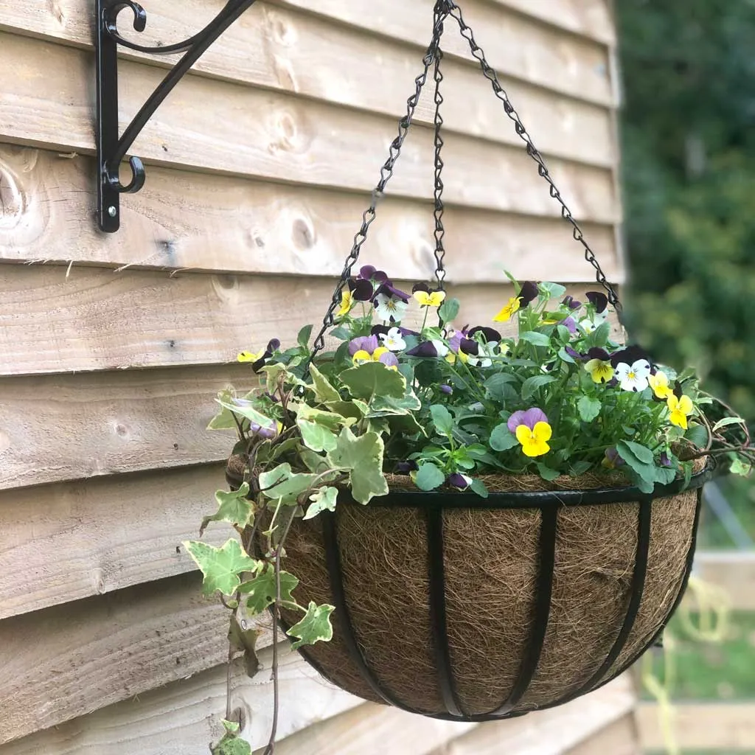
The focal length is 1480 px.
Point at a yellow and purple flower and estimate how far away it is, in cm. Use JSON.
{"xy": [531, 431], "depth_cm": 100.6}
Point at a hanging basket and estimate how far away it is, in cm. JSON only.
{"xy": [493, 591], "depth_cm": 102.5}
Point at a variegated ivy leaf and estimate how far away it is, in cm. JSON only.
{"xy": [221, 565], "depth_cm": 99.6}
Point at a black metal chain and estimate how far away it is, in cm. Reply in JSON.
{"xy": [382, 181], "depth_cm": 115.1}
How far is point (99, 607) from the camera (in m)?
1.229
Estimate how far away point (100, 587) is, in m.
1.212
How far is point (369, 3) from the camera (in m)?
1.572
